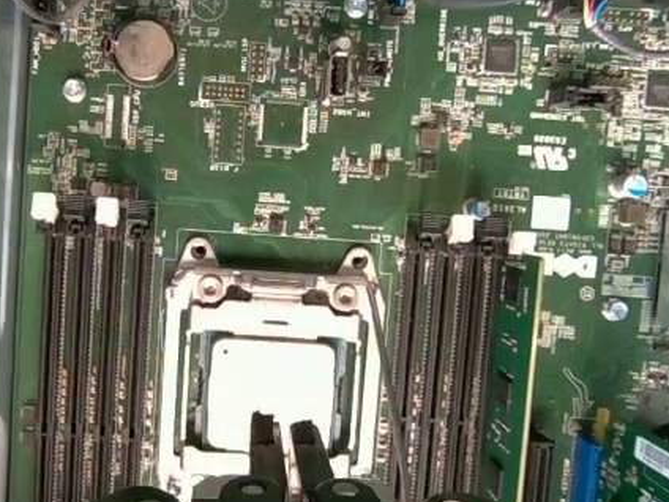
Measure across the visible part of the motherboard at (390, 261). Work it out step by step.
Real size ~ 17.0 cm
Endpoints: (382, 488), (400, 2)
Size in pixels = sqrt((400 - 382)**2 + (488 - 2)**2) = 486 px
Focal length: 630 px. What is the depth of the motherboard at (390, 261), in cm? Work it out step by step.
Depth = focal length * real size / size in pixels = 630 * 17.0 / 486 = 22.0 cm
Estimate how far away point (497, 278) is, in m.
0.217
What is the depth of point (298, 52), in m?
0.220
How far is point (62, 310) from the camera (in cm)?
22.2
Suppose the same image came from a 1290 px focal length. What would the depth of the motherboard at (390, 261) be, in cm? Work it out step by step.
Depth = focal length * real size / size in pixels = 1290 * 17.0 / 486 = 45.1 cm
